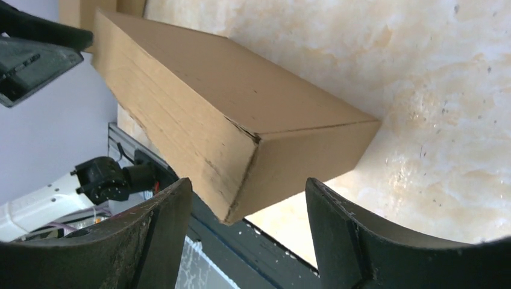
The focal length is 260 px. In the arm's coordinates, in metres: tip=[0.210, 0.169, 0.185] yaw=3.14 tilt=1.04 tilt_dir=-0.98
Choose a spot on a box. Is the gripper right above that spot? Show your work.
Box: pixel (250, 132)
Where the gripper would land: (253, 181)
Offset right in the image ≈ 0.009 m
Offset up in the image ≈ 0.029 m
Image right, in the arm's axes = (cos(yaw), sin(yaw)) = (cos(3.14), sin(3.14)) = (-1.000, 0.002)
Image up, in the arm's axes = (-sin(yaw), cos(yaw)) = (-0.002, -1.000)
Move = offset right × image right + offset up × image up = 0.009 × (-1.000, 0.002) + 0.029 × (-0.002, -1.000) = (-0.009, -0.029) m
New position = tip + move = (0.210, 0.169) + (-0.009, -0.029) = (0.201, 0.140) m
Distance to move = √((-0.009)² + (-0.029)²) = 0.030 m
Lined up (within 0.02 m)? 0.030 ≥ 0.02, so no
